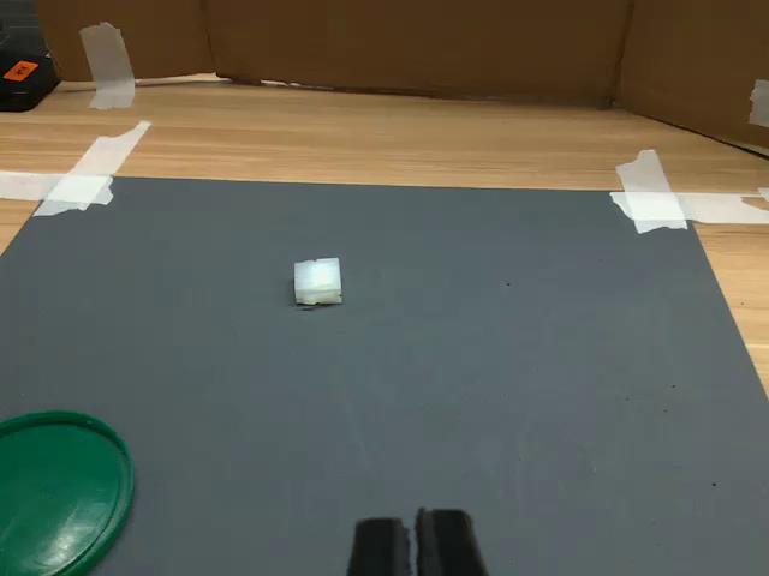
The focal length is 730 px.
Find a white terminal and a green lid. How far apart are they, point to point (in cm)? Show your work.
White terminal: at (316, 276), depth: about 38.7 cm
Green lid: at (65, 465), depth: about 30.6 cm
Offset across the image: about 12.5 cm
Depth offset = 38.7 - 30.6 = 8.1 cm
Total distance = sqrt(offset across the image^2 + depth offset^2) = sqrt(12.5^2 + 8.1^2) = 14.9 cm
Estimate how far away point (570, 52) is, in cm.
54.1
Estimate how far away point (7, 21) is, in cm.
64.5
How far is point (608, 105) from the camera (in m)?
0.56
